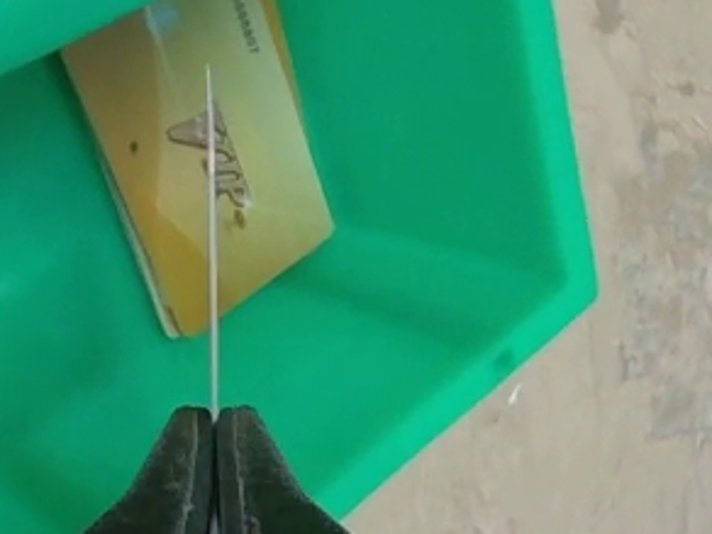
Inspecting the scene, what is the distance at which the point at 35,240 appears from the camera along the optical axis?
0.235 meters

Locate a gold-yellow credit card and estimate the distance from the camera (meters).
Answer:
(245,164), 0.265 meters

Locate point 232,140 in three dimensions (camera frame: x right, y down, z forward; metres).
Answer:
(-0.031, -0.031, 0.261)

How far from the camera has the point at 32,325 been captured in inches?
9.38

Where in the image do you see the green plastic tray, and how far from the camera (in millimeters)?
(537, 54), 221 millimeters

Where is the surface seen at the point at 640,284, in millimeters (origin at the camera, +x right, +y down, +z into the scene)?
(105, 7, 416)

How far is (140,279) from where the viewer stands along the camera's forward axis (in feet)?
0.841

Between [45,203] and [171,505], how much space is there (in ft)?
0.491

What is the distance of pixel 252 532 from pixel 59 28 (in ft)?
0.279

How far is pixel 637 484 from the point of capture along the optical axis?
1.468 feet

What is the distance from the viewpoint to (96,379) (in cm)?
25.3

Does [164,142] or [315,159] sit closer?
[164,142]

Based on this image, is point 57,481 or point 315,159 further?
point 315,159

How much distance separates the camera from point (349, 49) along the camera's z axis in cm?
25.4

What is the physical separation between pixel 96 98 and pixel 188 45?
0.027 meters

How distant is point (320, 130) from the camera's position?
0.277 meters

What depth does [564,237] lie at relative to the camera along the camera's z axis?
9.49 inches

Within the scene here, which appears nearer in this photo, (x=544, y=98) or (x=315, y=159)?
(x=544, y=98)

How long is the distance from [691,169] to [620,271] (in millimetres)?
52
